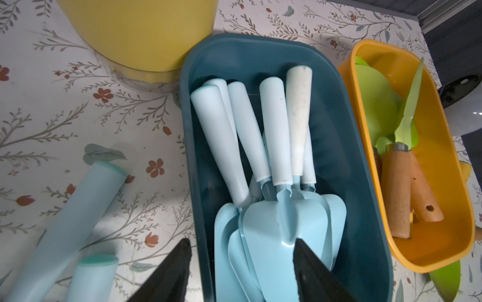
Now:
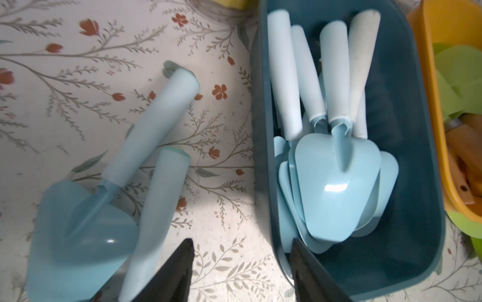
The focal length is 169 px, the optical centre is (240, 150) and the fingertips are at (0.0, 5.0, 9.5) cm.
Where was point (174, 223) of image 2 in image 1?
out of view
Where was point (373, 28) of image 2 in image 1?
[305, 84]
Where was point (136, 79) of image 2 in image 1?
[49, 174]
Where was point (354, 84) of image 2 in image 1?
[295, 140]
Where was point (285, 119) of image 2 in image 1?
[230, 185]
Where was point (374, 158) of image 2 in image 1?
[321, 220]
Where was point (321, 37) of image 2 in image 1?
[261, 92]
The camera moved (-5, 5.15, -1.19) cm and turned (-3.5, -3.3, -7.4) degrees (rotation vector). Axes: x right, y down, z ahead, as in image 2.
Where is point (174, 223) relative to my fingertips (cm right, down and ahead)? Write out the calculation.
Same point in image 1: out of view, so can't triangulate
Depth by eye ≈ 15.0 cm
Right of the camera ≈ -5.8 cm
Down from the camera ≈ 6.0 cm
Offset = (right, down, depth) - fingertips = (-5.8, 6.0, 15.0) - (0.0, 5.0, 9.5) = (-5.8, 1.0, 5.5) cm
Would closing now pinch that exact spot? no
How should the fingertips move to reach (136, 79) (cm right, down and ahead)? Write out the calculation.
Same point in image 1: (49, 174)
Lens distortion: small
Corrected for the turn = (49, 174) rotated by (3.5, 3.3, 7.4) degrees = (69, 140)
Shift in x = 69 - 136 = -67 px
Pixels from centre = 69 - 240 = -171 px
Depth = (focal length * move right - pixels from centre * move ahead) / shift = (169 * (-5) - (-171) * (-1.19)) / (-67) = (-845 - 203.49) / (-67) = -1048.49 / (-67) = 15.6 cm
Right of the camera ≈ -9.6 cm
Down from the camera ≈ -6.2 cm
Offset = (right, down, depth) - fingertips = (-9.6, -6.2, 15.6) - (0.0, 5.0, 9.5) = (-9.6, -11.2, 6.1) cm
Would closing now pinch that exact spot? no
